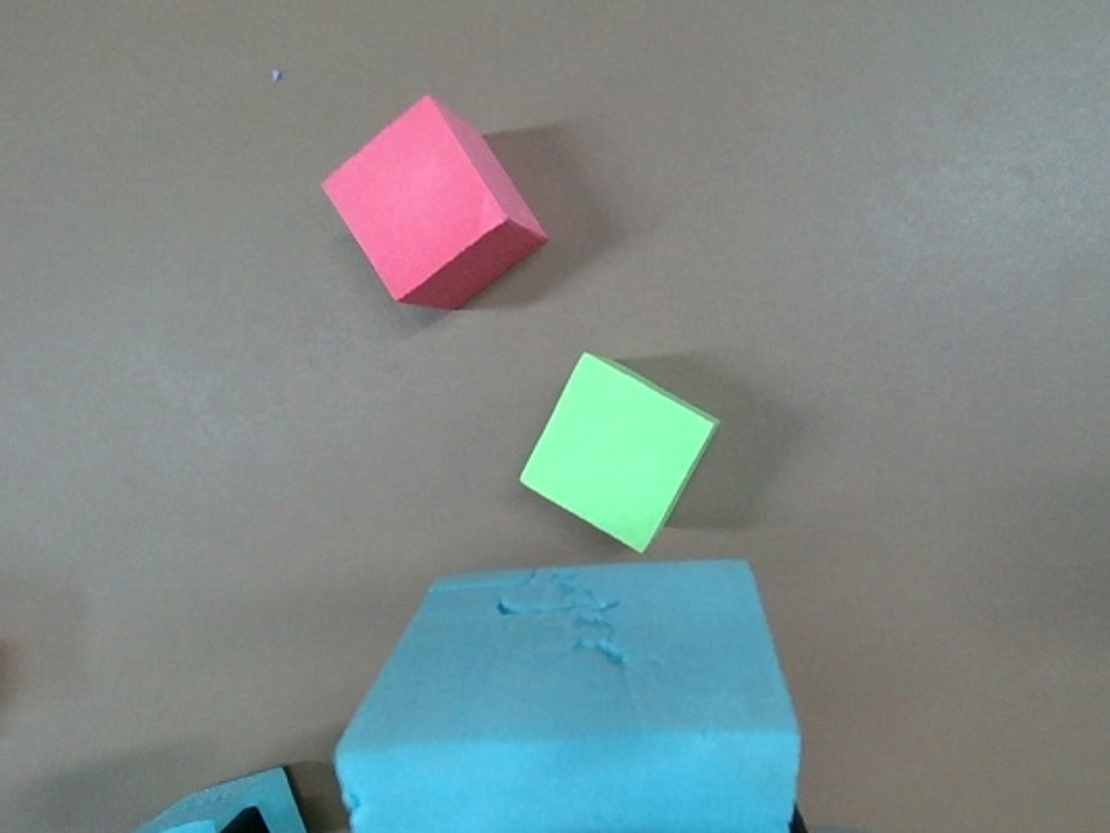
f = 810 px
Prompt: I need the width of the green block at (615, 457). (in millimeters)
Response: 60 mm

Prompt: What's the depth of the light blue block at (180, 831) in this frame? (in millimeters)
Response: 383 mm

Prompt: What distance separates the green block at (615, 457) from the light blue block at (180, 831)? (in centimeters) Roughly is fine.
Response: 28 cm

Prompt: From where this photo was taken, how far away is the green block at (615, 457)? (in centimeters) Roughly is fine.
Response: 33 cm

